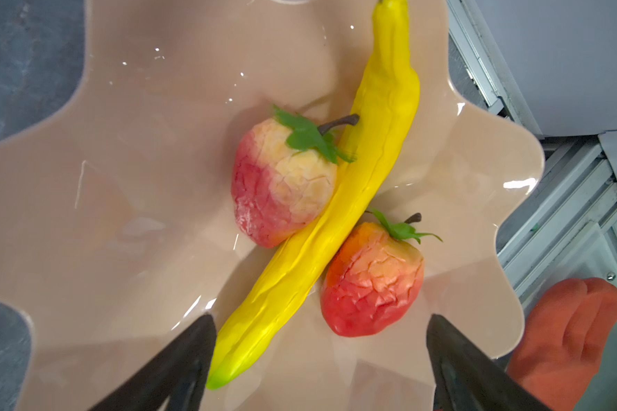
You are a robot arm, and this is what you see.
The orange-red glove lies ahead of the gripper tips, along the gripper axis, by eighty-three millimetres.
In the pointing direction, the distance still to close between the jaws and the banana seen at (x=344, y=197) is fifty-two millimetres.
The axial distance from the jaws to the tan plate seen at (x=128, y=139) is thirty-eight millimetres.
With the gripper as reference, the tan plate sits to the left.
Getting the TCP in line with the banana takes thirteen millimetres right and thirty-one millimetres up.
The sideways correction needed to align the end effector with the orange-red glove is two hundred thirty-seven millimetres right.
